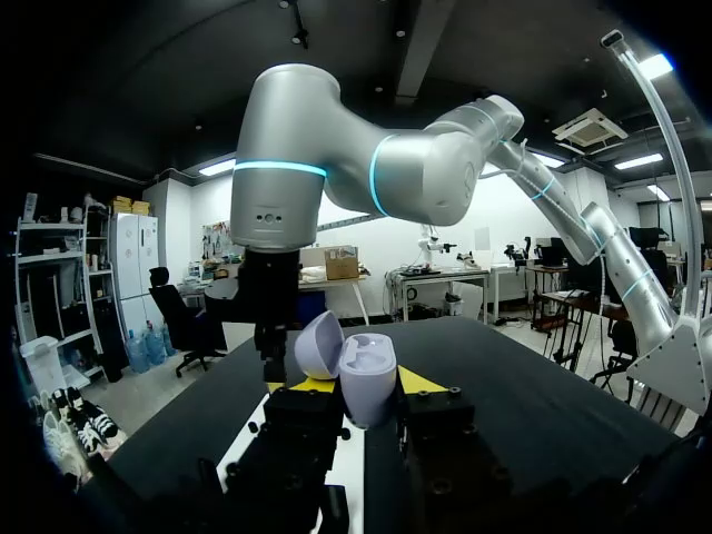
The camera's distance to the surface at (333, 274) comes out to 8 ft.
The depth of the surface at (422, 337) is 2 ft.
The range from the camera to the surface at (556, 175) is 10 ft.
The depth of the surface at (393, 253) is 10 ft.
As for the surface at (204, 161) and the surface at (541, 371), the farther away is the surface at (204, 161).
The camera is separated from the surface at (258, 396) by 1 ft.
